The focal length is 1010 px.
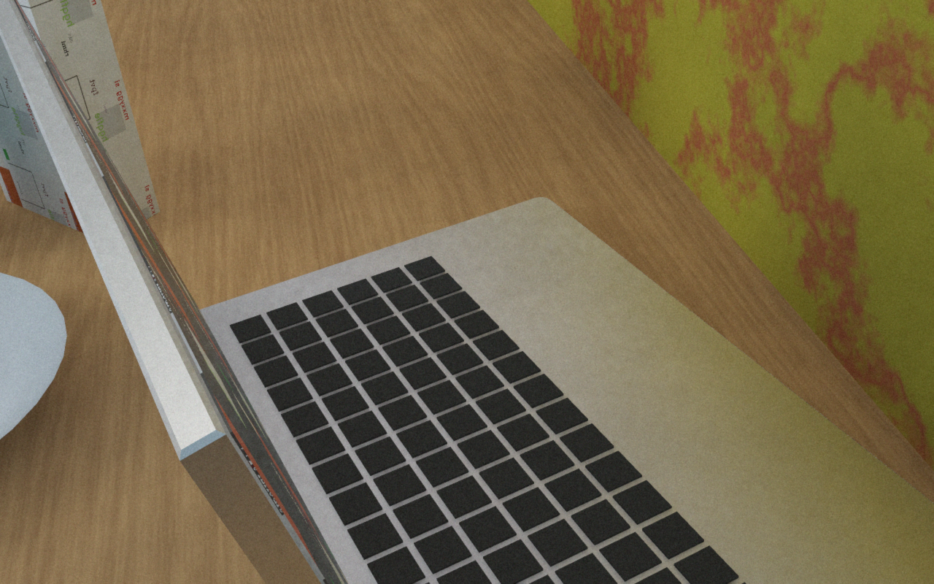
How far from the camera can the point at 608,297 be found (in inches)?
19.44

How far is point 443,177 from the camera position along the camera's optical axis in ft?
2.061

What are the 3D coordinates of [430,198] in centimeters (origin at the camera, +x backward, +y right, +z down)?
(-60.8, -2.2, -5.7)

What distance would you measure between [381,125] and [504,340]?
275 millimetres

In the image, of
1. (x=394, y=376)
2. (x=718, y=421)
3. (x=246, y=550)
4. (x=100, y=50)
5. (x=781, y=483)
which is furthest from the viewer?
(x=100, y=50)

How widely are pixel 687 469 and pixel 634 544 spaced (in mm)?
45

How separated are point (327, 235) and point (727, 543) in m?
0.304

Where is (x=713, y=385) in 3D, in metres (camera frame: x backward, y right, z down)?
(-0.436, 0.107, 0.040)

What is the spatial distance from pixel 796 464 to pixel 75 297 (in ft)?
1.244

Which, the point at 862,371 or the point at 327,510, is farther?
the point at 862,371

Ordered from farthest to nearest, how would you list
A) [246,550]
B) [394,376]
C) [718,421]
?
[394,376] → [718,421] → [246,550]

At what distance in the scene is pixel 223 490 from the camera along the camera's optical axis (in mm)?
163

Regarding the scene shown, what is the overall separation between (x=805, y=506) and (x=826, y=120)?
6.57 inches

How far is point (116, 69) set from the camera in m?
0.559

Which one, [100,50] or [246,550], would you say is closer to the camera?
[246,550]

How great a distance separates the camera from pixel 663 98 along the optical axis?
2.008 feet

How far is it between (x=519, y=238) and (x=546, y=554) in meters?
0.216

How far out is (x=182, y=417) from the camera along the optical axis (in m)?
0.162

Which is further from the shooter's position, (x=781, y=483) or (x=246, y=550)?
(x=781, y=483)

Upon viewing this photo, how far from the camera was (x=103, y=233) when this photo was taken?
211 mm

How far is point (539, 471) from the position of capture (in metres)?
0.400

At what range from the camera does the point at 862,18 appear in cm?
39.5

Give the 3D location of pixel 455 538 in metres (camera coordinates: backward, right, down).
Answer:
(-0.375, -0.004, 0.092)
